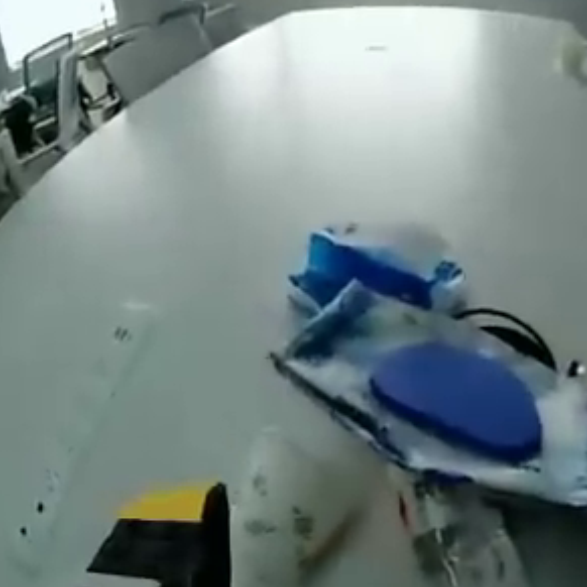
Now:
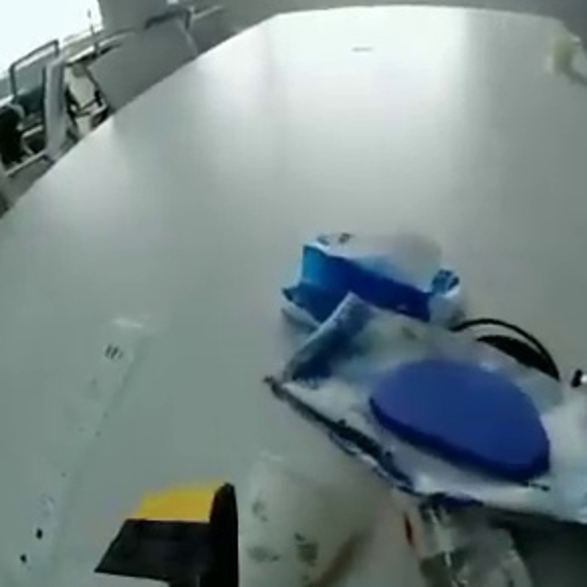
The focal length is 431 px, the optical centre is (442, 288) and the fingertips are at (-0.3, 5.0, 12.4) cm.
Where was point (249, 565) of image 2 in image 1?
[245, 541]
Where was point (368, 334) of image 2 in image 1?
[370, 318]
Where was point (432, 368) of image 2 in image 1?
[432, 352]
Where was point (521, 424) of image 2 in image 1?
[516, 408]
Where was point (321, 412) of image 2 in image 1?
[321, 389]
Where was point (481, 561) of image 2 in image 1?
[471, 539]
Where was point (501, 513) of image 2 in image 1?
[492, 492]
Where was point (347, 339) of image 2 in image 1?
[350, 322]
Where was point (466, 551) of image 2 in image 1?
[458, 528]
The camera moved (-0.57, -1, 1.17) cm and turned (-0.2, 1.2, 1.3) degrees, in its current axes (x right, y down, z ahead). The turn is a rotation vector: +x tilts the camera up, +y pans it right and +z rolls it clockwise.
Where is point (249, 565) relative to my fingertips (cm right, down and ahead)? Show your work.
Match in image 1: (245, 541)
Lens distortion: too large to triangulate
Estimated depth ≈ 19.3 cm
Right of the camera ≈ -11.2 cm
Down from the camera ≈ 16.1 cm
From the fingertips = (right, down, depth) - fingertips = (-11.2, 16.1, 19.3) - (-0.3, 5.0, 12.4) = (-10.9, 11.1, 6.9) cm
Between the fingers? no
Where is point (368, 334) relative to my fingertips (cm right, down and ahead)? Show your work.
Match in image 1: (370, 318)
Lens distortion: small
With the camera's turn undone = (370, 318) rotated by (0.2, -1.2, -1.3) degrees = (361, 318)
Disparity in y = 318 - 334 = -16 px
Pixels from centre = 318 - 288 = 30 px
Depth = (focal length * move down - pixels from centre * move ahead) / disparity = (431 * (-1) - 30 * 1.17) / (-16) = (-431 - 35.1) / (-16) = -466.1 / (-16) = 29.1 cm
Right of the camera = (x - centre x) * depth / focal length = (368 - 442) * 29.1 / 431 = -5.0 cm
Down from the camera = (y - centre y) * depth / focal length = (334 - 288) * 29.1 / 431 = 3.1 cm
From the fingertips = (right, down, depth) - fingertips = (-5.0, 3.1, 29.1) - (-0.3, 5.0, 12.4) = (-4.7, -1.9, 16.7) cm
Between the fingers? no
